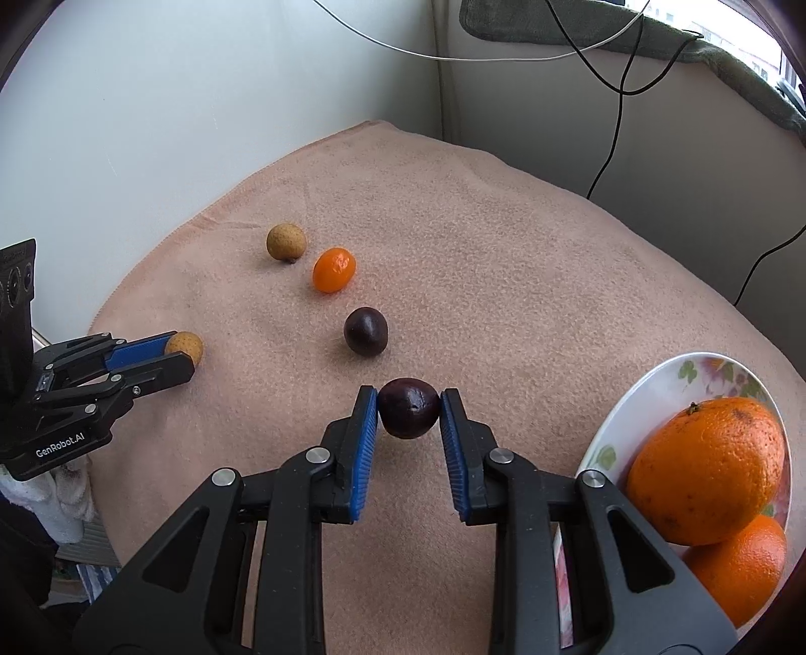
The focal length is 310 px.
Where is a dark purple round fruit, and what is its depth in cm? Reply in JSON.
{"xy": [408, 408], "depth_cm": 10.9}
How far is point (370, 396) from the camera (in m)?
0.110
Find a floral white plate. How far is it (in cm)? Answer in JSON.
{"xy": [655, 383], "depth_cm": 10.3}
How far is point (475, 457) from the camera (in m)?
0.079
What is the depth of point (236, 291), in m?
0.200
